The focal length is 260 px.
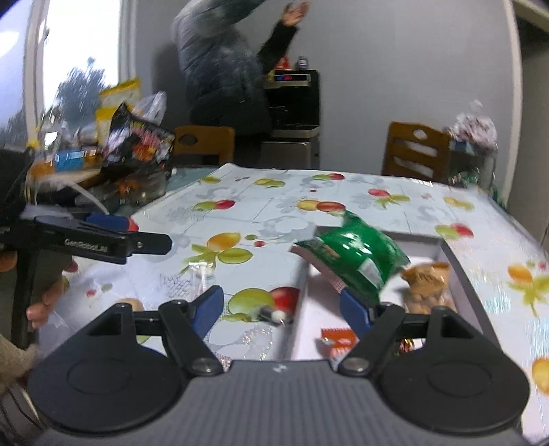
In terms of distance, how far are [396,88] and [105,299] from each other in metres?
1.600

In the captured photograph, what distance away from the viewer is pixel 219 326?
251mm

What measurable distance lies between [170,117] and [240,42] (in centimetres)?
53.1

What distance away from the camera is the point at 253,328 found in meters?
0.248

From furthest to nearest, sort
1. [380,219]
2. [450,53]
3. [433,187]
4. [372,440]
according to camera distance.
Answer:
[450,53]
[433,187]
[380,219]
[372,440]

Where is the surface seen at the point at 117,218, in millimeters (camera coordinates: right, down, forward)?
(-192, -14, 260)

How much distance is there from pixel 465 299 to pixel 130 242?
34.0cm

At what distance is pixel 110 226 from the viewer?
0.823 feet

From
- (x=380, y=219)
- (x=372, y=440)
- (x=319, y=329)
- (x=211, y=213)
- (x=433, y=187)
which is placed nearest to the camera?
(x=372, y=440)

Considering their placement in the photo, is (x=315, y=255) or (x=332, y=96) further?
(x=332, y=96)

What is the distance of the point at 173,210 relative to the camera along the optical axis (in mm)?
524

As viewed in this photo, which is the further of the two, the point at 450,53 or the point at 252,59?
the point at 450,53

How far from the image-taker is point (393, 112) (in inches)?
50.68

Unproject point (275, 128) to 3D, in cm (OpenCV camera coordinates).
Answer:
(-2.0, -52.0, 124.4)

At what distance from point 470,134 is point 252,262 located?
132.2 centimetres

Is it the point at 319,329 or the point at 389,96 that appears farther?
the point at 389,96

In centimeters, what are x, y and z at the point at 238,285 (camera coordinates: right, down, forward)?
(-5.1, 7.0, 31.0)

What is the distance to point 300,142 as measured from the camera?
1215 millimetres

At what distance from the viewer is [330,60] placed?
126.1cm

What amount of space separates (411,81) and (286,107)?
2.534 ft

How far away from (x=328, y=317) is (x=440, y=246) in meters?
0.205

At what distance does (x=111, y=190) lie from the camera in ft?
1.748

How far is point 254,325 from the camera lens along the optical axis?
25.2 cm
